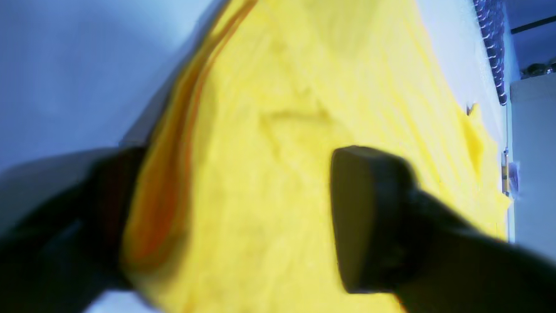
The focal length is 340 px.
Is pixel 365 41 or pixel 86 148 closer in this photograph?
pixel 86 148

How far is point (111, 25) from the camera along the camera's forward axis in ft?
0.315

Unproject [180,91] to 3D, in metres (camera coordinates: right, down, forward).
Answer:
(-0.033, -0.021, 0.111)

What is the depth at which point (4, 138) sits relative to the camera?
7.2 cm

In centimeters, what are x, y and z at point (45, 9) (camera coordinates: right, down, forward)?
(-5.9, -3.8, 8.3)

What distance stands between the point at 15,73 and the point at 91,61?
19 mm

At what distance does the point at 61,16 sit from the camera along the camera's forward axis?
86mm

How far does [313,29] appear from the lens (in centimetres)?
17.6

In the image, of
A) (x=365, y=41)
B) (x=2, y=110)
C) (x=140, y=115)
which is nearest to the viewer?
(x=2, y=110)

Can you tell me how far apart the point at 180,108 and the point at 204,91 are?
0.012 metres

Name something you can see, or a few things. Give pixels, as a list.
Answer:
- shirt (290, 130)

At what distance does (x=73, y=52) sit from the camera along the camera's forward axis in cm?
8.7

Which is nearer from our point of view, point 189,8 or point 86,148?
point 86,148

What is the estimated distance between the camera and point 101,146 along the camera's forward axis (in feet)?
0.294

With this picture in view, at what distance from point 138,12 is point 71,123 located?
4.2 cm

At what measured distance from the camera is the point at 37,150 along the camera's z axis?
0.078 meters

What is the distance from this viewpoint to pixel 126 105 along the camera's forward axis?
0.318 ft

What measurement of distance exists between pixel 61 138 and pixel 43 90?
0.012 metres
